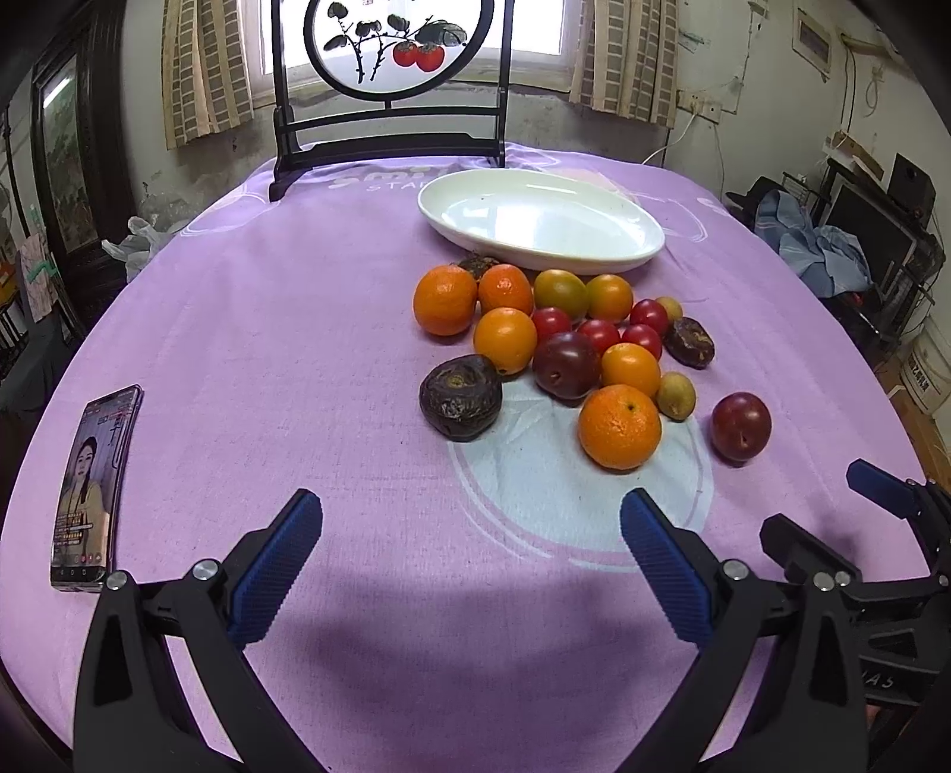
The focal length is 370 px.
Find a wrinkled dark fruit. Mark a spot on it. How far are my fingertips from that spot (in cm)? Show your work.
Where the fingertips would meet: at (469, 487), depth ~ 13.1 cm
Wrinkled dark fruit: at (460, 395), depth ~ 18.1 cm
Ahead = object depth - fingertip depth = 18.1 - 13.1 = 5.0 cm
Right of the fingertips ~ -0.4 cm
Down from the fingertips ~ -3.3 cm
Straight-line distance = sqrt(ahead**2 + right**2 + down**2) = sqrt(5.0**2 + (-0.4)**2 + (-3.3)**2) = 6.0 cm
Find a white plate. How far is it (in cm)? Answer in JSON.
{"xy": [539, 221], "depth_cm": 36.4}
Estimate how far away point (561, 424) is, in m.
0.198
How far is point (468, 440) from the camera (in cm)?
18.8
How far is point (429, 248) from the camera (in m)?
0.316
